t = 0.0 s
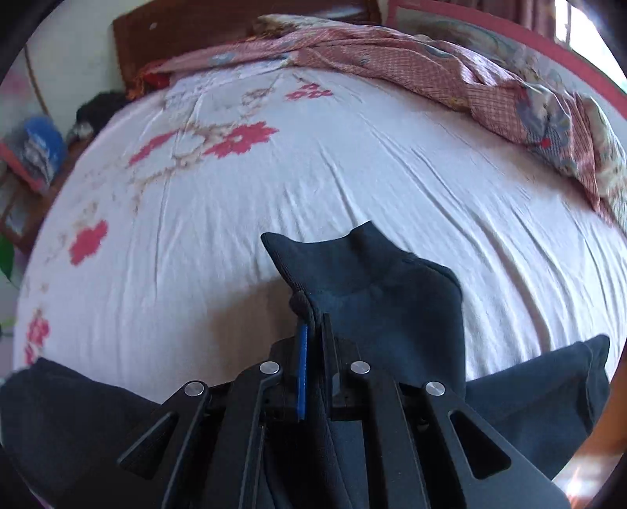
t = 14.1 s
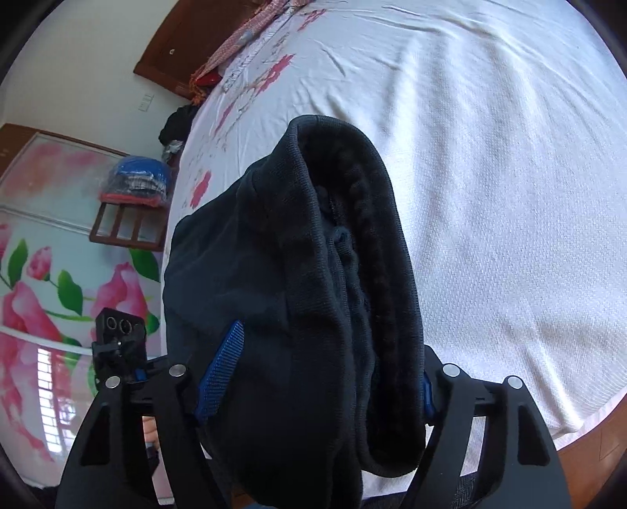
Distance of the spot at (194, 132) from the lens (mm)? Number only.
852
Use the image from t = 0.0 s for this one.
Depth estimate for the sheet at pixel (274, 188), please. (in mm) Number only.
256
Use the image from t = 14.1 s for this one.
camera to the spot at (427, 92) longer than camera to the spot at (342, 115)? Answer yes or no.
no
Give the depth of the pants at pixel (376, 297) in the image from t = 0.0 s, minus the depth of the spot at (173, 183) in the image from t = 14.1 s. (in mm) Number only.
-1023
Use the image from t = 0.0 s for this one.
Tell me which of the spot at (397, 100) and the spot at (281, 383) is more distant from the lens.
spot at (397, 100)
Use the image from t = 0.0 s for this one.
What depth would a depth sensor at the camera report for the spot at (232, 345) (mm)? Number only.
169
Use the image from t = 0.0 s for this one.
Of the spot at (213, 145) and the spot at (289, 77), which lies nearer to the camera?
spot at (213, 145)
